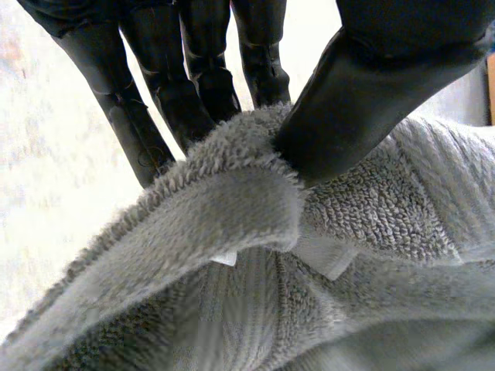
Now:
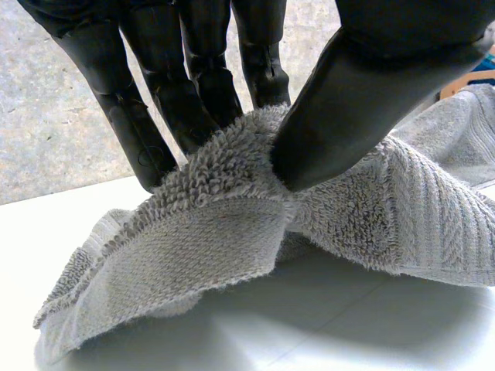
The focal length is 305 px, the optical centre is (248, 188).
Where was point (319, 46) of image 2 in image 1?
hidden
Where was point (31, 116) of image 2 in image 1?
[95, 201]
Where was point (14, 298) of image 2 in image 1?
out of view
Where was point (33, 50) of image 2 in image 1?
[89, 142]
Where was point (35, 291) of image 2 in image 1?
out of view
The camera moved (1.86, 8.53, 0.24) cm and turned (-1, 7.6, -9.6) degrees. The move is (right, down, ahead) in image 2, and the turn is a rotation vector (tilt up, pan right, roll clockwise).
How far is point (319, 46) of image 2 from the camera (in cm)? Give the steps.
Same point in image 1: hidden, so can't triangulate
Depth ≈ 86.1 cm
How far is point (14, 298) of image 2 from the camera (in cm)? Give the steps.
Same point in image 1: out of view, so can't triangulate
Depth ≈ 27.2 cm
